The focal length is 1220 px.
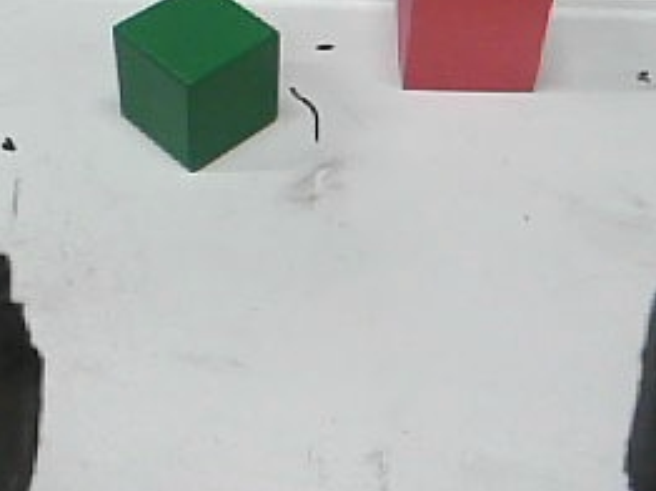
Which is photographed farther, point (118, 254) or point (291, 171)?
point (291, 171)

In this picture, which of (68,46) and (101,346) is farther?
(68,46)

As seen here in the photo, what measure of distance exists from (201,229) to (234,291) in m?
0.03

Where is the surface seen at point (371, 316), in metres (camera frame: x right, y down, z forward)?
(0.016, 0.025, 0.452)

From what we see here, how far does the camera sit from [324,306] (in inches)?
17.89

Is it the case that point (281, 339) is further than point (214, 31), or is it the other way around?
point (214, 31)

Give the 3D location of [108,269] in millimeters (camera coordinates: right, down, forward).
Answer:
(-81, 8, 461)

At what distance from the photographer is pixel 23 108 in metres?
0.51

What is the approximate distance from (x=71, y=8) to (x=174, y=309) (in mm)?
178

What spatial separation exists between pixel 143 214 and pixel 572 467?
184 millimetres

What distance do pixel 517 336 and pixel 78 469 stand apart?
0.516ft

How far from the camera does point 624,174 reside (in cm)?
50.4

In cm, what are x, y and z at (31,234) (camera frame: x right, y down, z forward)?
(-11.2, -0.5, 47.0)

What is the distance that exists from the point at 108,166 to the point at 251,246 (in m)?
0.07

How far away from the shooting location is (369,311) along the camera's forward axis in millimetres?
453

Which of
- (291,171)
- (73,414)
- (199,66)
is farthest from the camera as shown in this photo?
(291,171)

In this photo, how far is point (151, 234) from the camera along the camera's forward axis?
0.47 meters

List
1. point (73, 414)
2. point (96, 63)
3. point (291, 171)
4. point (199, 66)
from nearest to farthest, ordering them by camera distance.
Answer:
point (73, 414)
point (199, 66)
point (291, 171)
point (96, 63)

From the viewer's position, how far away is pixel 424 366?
44.0 centimetres

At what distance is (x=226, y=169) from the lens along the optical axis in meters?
0.49

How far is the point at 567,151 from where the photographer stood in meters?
0.51

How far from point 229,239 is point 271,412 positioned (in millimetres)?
77

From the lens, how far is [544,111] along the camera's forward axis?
52.5cm
